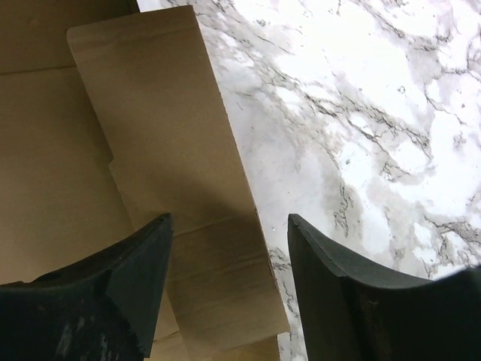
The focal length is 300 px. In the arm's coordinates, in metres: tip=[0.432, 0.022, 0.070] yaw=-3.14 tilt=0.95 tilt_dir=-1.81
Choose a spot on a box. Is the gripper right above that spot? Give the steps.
Box: at (89, 172)
Going straight down, the gripper lands at: (231, 221)
Error right in the image ≈ -0.074 m
Error up in the image ≈ 0.027 m
Image right, in the arm's axes = (cos(yaw), sin(yaw)) = (cos(-3.14), sin(-3.14)) = (-1.000, -0.002)
Image up, in the arm's axes = (-sin(yaw), cos(yaw)) = (0.002, -1.000)
Move = error right × image right + error up × image up = -0.074 × (-1.000, -0.002) + 0.027 × (0.002, -1.000) = (0.074, -0.027) m
New position = tip + move = (0.432, 0.022) + (0.074, -0.027) = (0.506, -0.005) m
Length of the move = √(0.074² + (-0.027)²) = 0.079 m
Lined up (within 0.02 m)? 0.079 ≥ 0.02, so no
